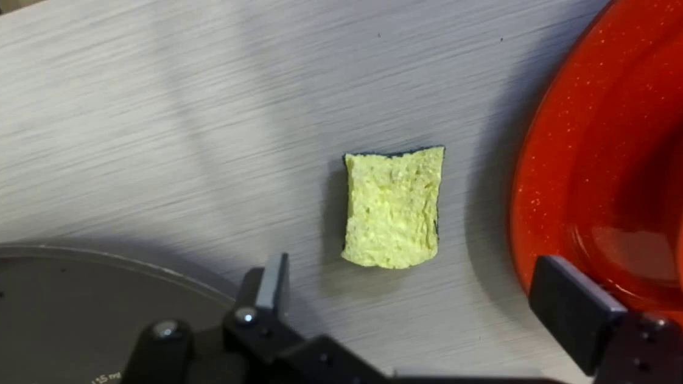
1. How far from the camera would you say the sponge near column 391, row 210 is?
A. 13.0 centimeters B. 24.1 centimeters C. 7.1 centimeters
B
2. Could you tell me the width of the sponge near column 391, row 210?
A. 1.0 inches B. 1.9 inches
B
